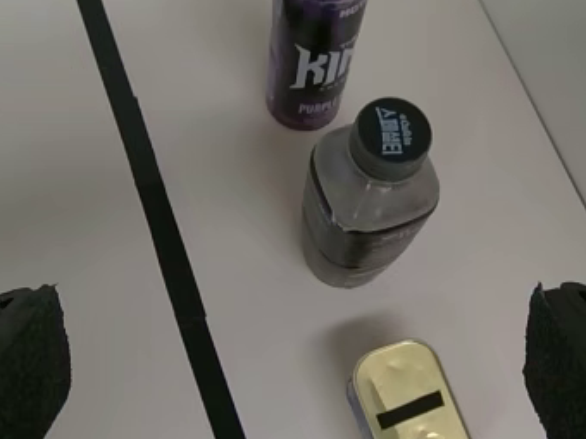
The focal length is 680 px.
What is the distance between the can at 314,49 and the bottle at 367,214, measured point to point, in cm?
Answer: 12.5 cm
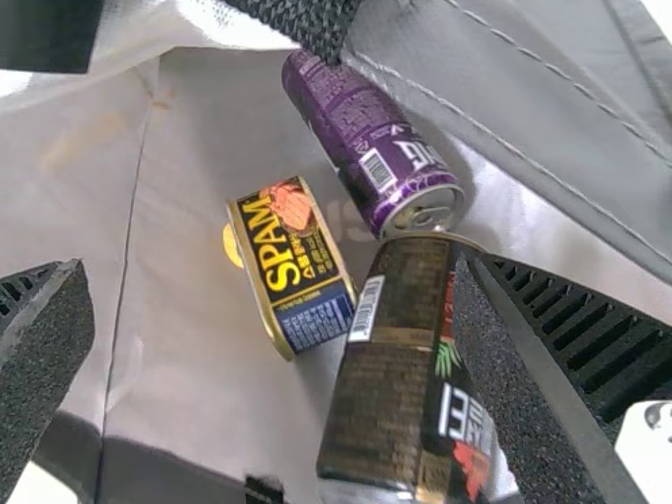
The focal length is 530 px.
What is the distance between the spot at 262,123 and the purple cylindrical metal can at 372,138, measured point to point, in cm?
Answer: 12.6 cm
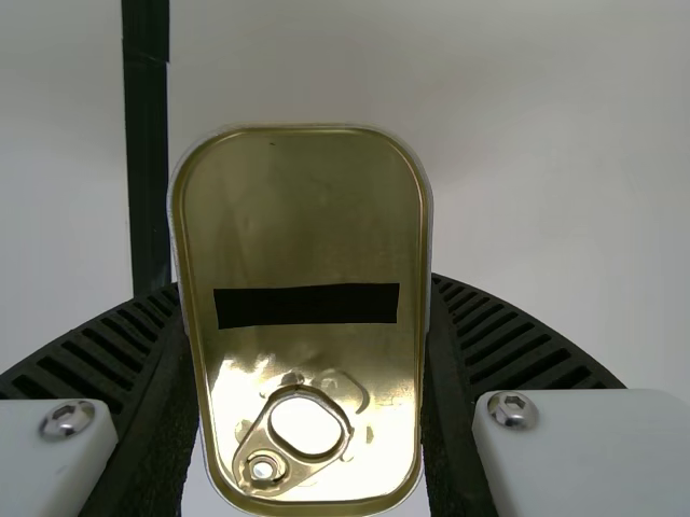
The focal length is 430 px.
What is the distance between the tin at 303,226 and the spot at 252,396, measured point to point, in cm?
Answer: 4.1 cm
